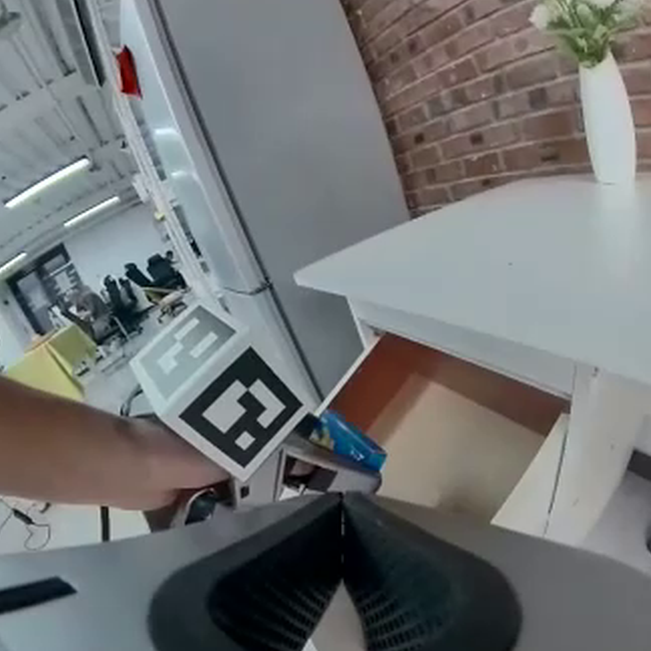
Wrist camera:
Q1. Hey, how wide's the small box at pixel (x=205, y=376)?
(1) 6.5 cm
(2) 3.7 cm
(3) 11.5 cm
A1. (1) 6.5 cm

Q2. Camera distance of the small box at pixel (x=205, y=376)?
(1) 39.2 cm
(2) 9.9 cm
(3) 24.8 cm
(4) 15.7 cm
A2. (4) 15.7 cm

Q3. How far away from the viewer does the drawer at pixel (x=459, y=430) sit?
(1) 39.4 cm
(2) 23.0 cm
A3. (1) 39.4 cm

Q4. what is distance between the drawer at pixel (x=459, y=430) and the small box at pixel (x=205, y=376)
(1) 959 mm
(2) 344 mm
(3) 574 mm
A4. (2) 344 mm

